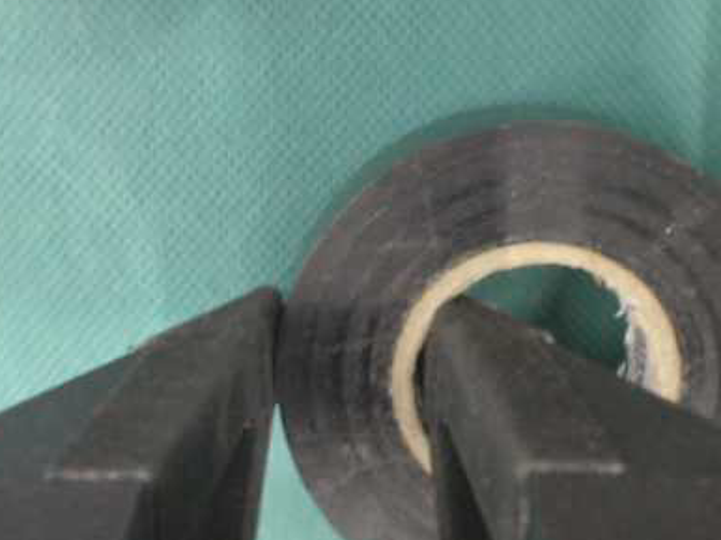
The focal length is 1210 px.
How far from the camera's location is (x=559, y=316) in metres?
0.17

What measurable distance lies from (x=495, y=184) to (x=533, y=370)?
36 millimetres

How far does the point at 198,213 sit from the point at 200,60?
2.1cm

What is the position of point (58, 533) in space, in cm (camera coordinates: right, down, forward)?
(-2.0, 1.8, 8.2)

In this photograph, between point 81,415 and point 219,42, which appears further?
point 219,42

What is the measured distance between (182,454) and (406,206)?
5.3 centimetres

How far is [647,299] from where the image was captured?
0.15 metres

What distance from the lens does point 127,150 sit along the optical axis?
0.17 metres

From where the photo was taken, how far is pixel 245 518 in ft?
0.46

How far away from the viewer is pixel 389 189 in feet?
0.48

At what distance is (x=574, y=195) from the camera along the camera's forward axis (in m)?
0.15

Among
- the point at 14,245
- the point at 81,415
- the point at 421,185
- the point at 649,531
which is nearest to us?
the point at 649,531

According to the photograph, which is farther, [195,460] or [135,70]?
[135,70]

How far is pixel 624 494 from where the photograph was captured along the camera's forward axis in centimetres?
8.6

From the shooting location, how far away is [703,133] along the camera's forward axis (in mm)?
171

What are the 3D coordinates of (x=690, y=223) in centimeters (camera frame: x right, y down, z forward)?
(4.0, -0.6, 14.7)

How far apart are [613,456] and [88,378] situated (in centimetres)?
5.1
